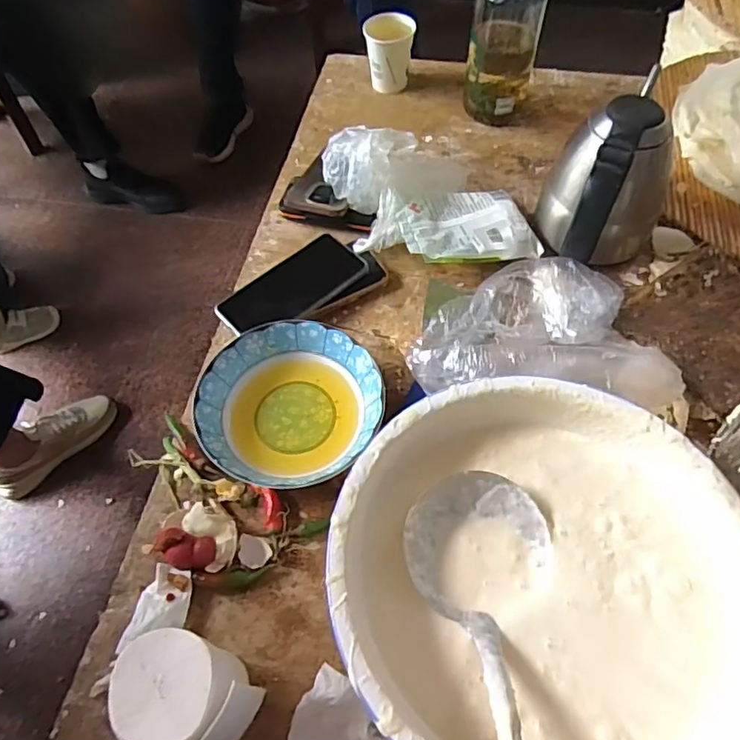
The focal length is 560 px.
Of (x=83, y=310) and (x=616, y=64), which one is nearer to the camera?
(x=83, y=310)

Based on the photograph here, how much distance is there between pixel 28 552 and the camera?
0.962m

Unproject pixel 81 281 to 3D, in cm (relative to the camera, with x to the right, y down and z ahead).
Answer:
(-65.1, -20.1, 127.5)

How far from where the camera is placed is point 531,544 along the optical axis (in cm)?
43.9

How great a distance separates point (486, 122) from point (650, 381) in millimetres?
457

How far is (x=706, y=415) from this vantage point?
54.2 centimetres

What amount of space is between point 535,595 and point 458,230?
1.302 ft

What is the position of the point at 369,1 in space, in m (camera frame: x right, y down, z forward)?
(-0.002, -0.748, 1.143)

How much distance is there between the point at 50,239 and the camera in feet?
4.504

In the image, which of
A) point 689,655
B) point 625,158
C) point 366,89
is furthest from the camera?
point 366,89

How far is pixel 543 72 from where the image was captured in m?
0.833

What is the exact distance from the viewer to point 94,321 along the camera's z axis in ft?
3.988

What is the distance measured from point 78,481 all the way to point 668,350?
3.137 feet

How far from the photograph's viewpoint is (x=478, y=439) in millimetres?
469

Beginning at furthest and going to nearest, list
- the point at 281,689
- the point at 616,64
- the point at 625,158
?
1. the point at 616,64
2. the point at 625,158
3. the point at 281,689

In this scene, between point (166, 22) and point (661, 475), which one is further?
point (166, 22)

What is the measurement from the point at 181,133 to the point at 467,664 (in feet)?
5.686

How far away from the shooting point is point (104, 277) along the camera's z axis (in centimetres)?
126.9

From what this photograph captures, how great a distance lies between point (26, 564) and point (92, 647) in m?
0.618

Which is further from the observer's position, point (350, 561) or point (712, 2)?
point (712, 2)

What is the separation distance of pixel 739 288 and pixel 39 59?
1.413 meters

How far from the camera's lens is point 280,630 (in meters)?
0.455

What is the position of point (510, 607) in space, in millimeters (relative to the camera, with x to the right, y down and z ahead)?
(103, 174, 412)
